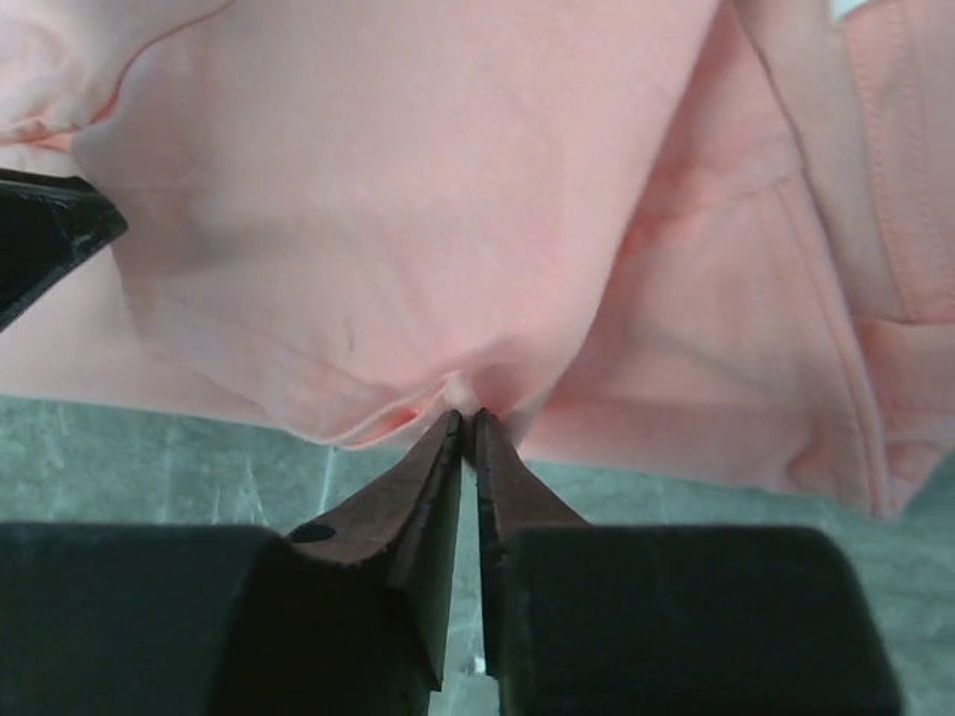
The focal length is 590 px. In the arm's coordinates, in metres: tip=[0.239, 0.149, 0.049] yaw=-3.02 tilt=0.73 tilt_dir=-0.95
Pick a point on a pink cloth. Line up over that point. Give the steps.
Pink cloth: at (648, 230)
Going straight down, the gripper lands at: (511, 395)
Error right in the picture ≈ 0.037 m
Error up in the picture ≈ 0.049 m
Picture right, in the arm's axes = (cos(yaw), sin(yaw)) = (cos(-3.02), sin(-3.02)) = (-0.993, -0.121)
Picture up, in the arm's axes = (-sin(yaw), cos(yaw)) = (0.121, -0.993)
Move = error right * picture right + error up * picture up = 0.037 * (-0.993, -0.121) + 0.049 * (0.121, -0.993) = (-0.031, -0.053) m
New position = tip + move = (0.239, 0.149) + (-0.031, -0.053) = (0.208, 0.096) m
Distance to move = sqrt((-0.031)^2 + (-0.053)^2) = 0.061 m
Lined up already (within 0.02 m)? 0.061 >= 0.02, so no
